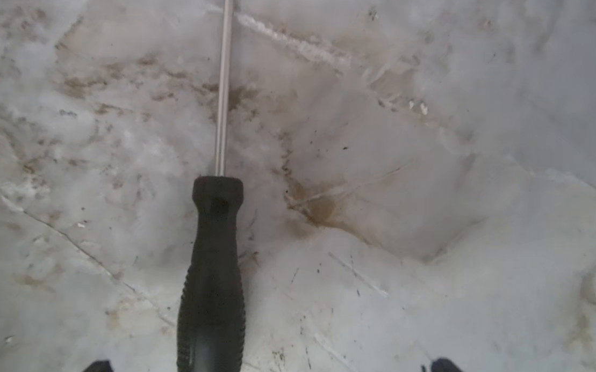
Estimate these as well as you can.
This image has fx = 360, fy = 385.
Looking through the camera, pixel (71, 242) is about 5.9 inches away.
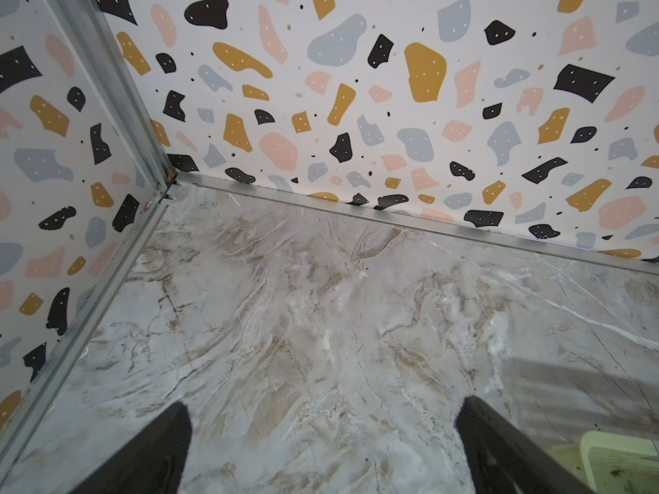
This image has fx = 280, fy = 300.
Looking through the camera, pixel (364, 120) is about 14.0 inches away.
